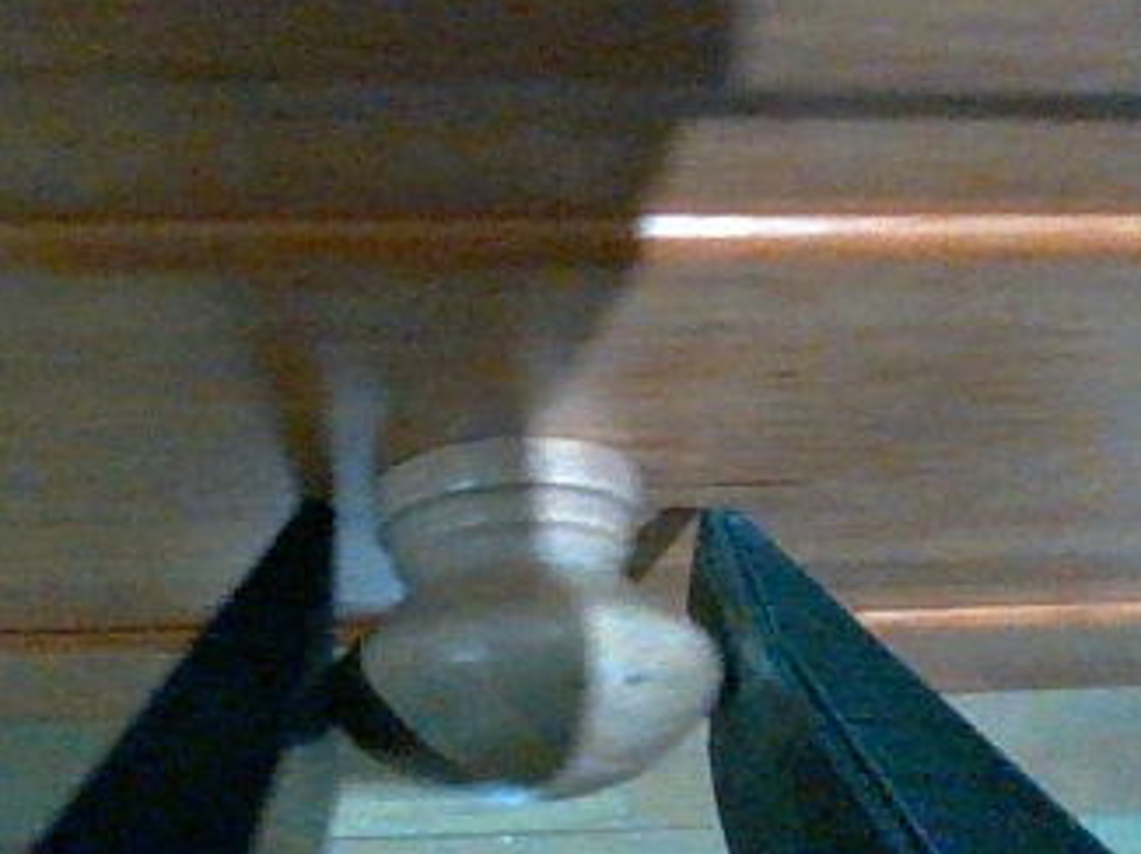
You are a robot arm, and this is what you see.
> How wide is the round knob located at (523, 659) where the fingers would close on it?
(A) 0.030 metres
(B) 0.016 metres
B
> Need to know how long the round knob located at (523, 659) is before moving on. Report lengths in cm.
2.3 centimetres.
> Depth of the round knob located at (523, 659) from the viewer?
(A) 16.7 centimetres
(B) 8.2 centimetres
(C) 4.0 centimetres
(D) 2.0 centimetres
B
